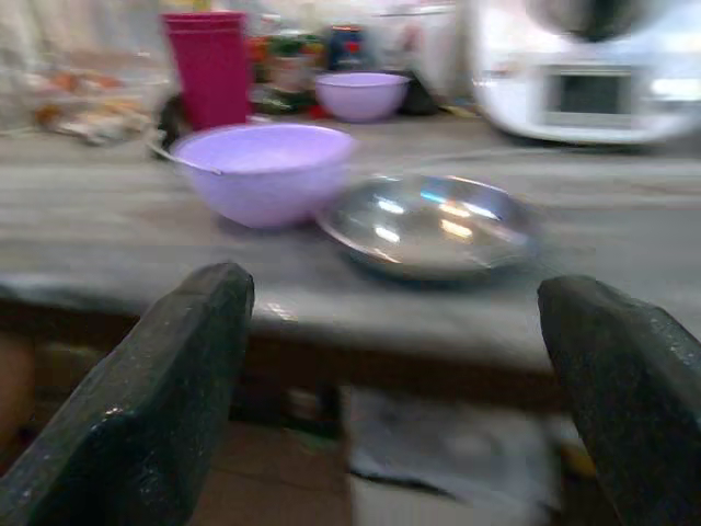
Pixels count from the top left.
what's the real distance the spot at column 421, row 43 to the spot at column 381, row 61
Use inches. Roughly is fine. Number only. 3
Verify: the spot at column 196, row 219 has smaller depth from the camera than the spot at column 575, row 401. (yes/no) No.
How far apart, point to point, are the spot at column 196, row 219 and the spot at column 575, row 401, in inches? Roughly is fine. Number only. 15
What is the true 3D distance from the spot at column 446, row 180 to the spot at column 162, row 510, in inches? Roughly is fine. Number only. 14
So how far away from us is the spot at column 446, row 180 in this picture, in inches? Roughly is fine. Number only. 15
